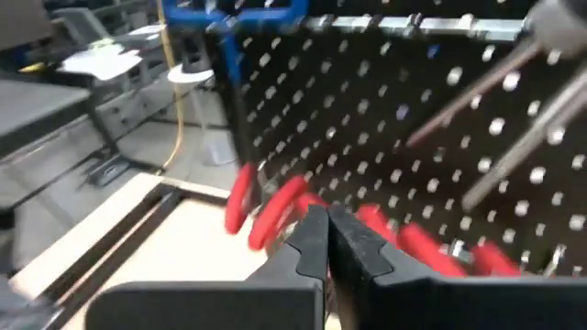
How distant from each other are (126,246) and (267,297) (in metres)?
0.638

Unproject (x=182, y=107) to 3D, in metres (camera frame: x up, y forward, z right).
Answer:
(0.578, 2.925, -1.153)

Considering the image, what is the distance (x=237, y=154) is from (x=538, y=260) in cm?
23.5

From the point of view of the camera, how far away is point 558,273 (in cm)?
18.4

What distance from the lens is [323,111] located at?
0.208m

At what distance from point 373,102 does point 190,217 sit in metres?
0.539

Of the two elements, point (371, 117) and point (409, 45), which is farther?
point (371, 117)

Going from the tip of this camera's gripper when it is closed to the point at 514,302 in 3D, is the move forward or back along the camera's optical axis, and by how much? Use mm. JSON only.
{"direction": "back", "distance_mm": 74}

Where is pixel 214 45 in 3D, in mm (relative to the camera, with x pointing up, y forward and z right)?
(83, 204, -58)

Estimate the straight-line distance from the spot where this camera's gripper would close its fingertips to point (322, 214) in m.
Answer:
0.017

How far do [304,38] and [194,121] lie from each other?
2706 mm

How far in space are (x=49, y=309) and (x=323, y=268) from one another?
607mm

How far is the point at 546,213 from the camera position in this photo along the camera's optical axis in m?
0.169

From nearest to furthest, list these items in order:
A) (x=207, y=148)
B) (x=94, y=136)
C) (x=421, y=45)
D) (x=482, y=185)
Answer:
(x=421, y=45) < (x=482, y=185) < (x=207, y=148) < (x=94, y=136)

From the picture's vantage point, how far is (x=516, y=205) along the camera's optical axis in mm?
175

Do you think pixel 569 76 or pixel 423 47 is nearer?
pixel 569 76

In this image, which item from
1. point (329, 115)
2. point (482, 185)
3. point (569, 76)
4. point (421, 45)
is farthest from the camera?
point (329, 115)

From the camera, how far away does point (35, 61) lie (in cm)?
194.8

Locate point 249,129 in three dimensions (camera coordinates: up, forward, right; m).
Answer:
(0.031, 0.250, -0.042)

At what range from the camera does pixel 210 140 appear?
2.368m

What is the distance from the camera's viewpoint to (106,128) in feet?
7.125

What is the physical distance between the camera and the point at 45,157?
98.24 inches

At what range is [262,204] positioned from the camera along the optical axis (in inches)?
10.07

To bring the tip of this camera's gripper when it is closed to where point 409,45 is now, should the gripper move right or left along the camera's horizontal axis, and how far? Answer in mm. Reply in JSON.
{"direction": "right", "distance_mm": 47}

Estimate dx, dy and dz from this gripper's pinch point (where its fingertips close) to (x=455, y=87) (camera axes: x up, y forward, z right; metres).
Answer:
(0.060, 0.045, 0.071)

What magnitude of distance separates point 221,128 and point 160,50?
2.406 ft

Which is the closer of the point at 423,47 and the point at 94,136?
the point at 423,47
